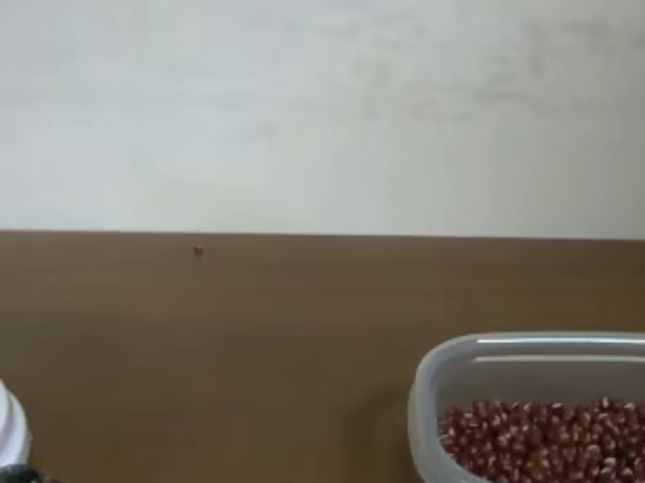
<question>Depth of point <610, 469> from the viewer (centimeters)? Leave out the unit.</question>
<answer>29</answer>
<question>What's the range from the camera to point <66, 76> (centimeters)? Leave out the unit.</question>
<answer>60</answer>
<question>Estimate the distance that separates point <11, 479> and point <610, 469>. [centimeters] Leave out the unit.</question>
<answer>28</answer>
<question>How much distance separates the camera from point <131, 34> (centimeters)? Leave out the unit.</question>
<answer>58</answer>
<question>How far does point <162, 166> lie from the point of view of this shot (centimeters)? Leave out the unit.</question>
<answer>63</answer>
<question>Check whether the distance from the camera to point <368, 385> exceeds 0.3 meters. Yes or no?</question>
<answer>yes</answer>
